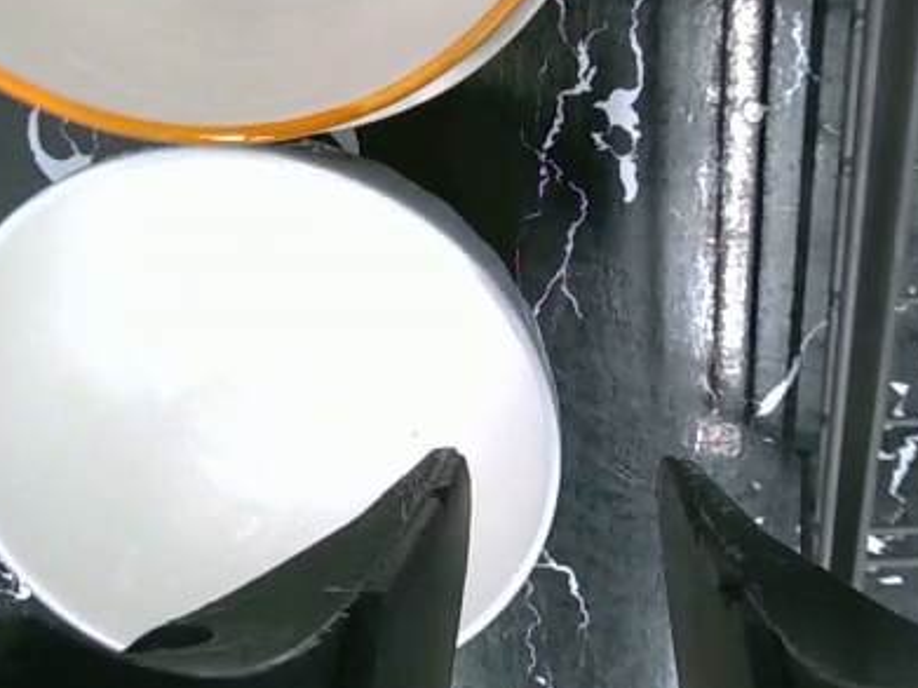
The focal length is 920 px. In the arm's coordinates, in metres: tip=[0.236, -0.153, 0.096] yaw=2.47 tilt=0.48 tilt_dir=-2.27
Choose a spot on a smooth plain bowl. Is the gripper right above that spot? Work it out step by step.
Smooth plain bowl: pixel (224, 395)
Going straight down, the gripper lands at: (566, 301)
Offset right in the picture ≈ -0.083 m
Offset up in the picture ≈ -0.019 m
Picture right, in the arm's axes = (cos(yaw), sin(yaw)) = (cos(2.47), sin(2.47)) = (-0.783, 0.622)
Picture up, in the arm's axes = (-sin(yaw), cos(yaw)) = (-0.622, -0.783)
Move = offset right · picture right + offset up · picture up = -0.083 · (-0.783, 0.622) + (-0.019) · (-0.622, -0.783) = (0.077, -0.037) m
New position = tip + move = (0.236, -0.153) + (0.077, -0.037) = (0.313, -0.190) m
Length of the move = √(0.077² + (-0.037)²) = 0.085 m
Lined up (within 0.02 m)? 0.085 ≥ 0.02, so no
